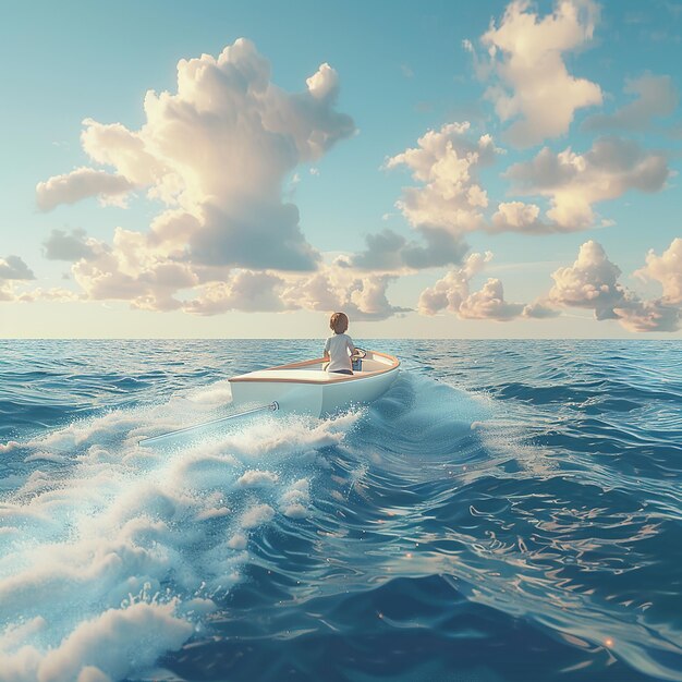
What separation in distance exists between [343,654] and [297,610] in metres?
0.58

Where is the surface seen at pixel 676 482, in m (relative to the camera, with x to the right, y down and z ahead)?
(4.84, 2.04, 6.46)

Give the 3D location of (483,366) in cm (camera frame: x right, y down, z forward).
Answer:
(871, 157, 2739)

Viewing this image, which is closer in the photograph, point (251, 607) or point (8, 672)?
point (8, 672)

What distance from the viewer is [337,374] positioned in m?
11.1

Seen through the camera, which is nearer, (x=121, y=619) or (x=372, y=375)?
(x=121, y=619)

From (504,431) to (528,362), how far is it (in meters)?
20.8

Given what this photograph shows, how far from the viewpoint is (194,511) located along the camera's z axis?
480cm

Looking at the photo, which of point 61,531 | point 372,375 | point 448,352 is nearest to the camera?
point 61,531

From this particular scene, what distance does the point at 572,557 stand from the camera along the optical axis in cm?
427

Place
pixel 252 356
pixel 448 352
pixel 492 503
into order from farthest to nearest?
1. pixel 448 352
2. pixel 252 356
3. pixel 492 503

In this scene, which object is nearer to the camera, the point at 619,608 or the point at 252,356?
the point at 619,608

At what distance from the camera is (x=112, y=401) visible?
13.1 metres

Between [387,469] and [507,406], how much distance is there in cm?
652

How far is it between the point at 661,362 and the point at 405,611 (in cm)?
3121

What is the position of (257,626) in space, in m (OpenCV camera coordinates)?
(-0.58, 1.99, 3.11)

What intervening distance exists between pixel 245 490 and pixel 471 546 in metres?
2.71

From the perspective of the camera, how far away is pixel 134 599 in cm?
318

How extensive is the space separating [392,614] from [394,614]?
0.02 m

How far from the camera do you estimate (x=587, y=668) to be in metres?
2.79

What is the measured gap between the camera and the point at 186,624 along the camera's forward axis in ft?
9.84

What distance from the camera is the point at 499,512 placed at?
5.33 metres

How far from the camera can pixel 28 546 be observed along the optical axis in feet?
12.7
